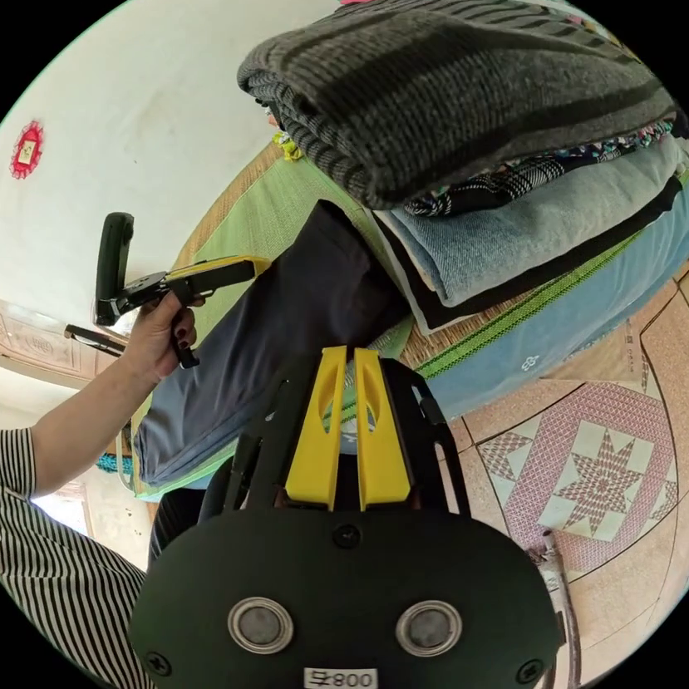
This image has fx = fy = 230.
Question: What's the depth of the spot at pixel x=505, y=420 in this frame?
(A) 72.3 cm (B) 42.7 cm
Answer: A

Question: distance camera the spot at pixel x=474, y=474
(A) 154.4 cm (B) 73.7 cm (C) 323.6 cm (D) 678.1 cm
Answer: B

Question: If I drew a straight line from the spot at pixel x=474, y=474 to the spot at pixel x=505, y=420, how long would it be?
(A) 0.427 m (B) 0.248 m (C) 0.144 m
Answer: B

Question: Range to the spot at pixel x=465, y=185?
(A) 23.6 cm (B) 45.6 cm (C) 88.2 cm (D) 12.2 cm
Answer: D

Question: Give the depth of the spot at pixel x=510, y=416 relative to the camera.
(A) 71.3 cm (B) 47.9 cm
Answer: A

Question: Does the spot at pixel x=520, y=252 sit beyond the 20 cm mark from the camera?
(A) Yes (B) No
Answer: B

